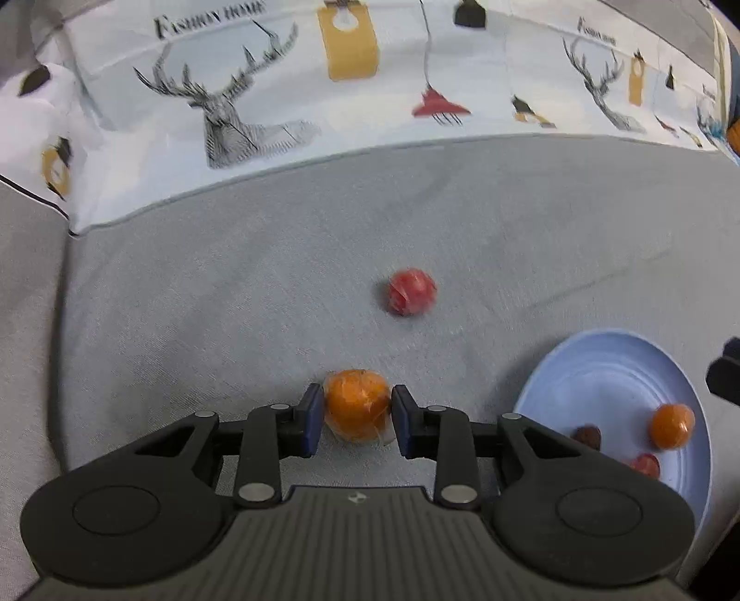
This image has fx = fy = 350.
Q: Width across the red fruit at pixel (x=412, y=291), please. (in centimetres)
A: 3.1
Q: What's the camera's distance to the orange fruit at pixel (x=358, y=395) (centimetres)?
A: 15.4
